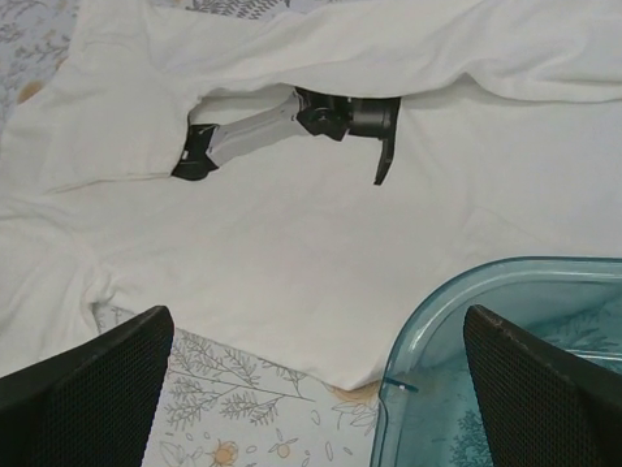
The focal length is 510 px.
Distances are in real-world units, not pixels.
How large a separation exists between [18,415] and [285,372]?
12.46 inches

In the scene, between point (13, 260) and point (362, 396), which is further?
point (13, 260)

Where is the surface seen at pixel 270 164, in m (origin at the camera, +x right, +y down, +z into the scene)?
(-0.036, -0.061, 0.457)

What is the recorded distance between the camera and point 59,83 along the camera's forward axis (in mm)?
615

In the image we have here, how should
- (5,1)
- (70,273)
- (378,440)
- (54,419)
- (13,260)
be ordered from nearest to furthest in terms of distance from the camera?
(54,419) → (378,440) → (70,273) → (13,260) → (5,1)

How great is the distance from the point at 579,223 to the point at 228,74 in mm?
353

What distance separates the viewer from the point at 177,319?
0.432 metres

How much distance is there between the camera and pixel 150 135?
526 mm

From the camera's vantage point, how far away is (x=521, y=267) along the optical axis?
26.7 cm

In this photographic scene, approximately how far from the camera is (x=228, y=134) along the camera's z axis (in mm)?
488

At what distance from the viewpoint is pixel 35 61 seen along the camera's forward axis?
25.71 inches

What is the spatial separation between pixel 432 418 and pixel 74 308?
1.115 feet

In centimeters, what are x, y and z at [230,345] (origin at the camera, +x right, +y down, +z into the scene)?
(-6.4, 8.9, 40.5)

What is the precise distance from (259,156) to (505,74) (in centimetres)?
21.6

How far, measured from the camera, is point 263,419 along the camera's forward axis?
1.225ft

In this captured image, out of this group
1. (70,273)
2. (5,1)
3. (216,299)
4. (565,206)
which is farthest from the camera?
(5,1)

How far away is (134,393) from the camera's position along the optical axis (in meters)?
0.118

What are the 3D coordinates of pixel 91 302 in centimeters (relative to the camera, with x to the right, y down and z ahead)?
(-20.3, 6.4, 47.4)

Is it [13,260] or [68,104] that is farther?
[68,104]

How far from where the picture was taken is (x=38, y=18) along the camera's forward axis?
0.687 meters

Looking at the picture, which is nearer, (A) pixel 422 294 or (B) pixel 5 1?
(A) pixel 422 294

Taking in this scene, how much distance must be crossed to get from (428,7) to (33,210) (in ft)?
1.471

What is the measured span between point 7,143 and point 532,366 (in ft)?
2.181
